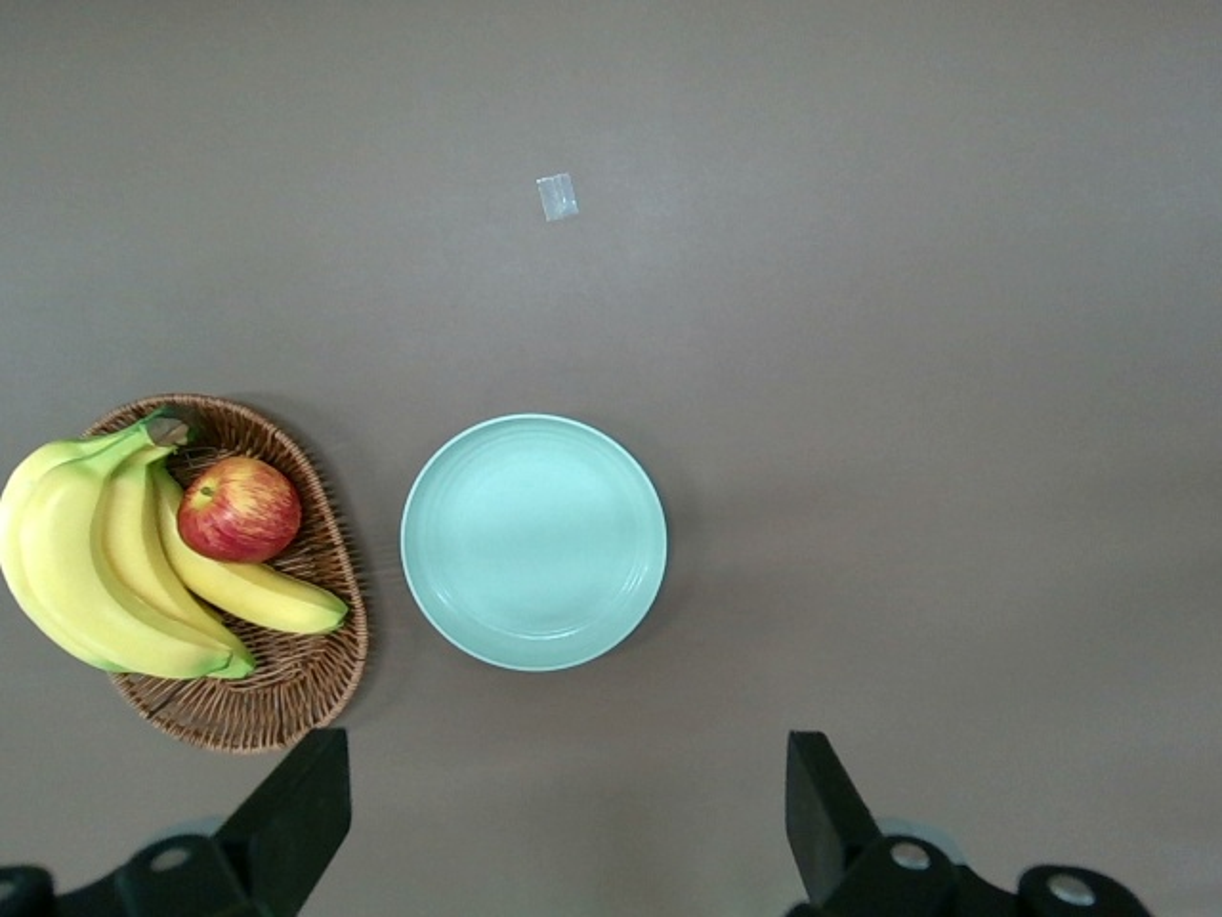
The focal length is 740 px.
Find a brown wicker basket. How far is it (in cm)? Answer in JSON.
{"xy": [302, 679], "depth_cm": 58.4}
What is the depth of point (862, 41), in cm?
51.6
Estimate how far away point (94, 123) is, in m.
0.524
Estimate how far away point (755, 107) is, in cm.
52.3
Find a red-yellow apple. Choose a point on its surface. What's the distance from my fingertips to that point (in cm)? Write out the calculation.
Where the fingertips would meet: at (570, 746), depth ≈ 16.4 cm
Red-yellow apple: at (239, 514), depth ≈ 49.5 cm
Ahead = object depth − fingertip depth = 49.5 − 16.4 = 33.1 cm
Right of the fingertips ≈ -24.3 cm
Down from the fingertips ≈ -3.0 cm
Total distance = √(ahead² + right² + down²) = √(33.1² + (-24.3)² + (-3.0)²) = 41.2 cm
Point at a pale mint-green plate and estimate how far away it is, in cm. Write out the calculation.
Pixel: (531, 516)
Edge pixels: (401, 542), (665, 542)
Span in pixels = 665 − 401 = 264 px
Physical span ≈ 19.6 cm
Distance from the camera = focal length × physical span / span in pixels = 740 × 19.6 / 264 = 54.9 cm
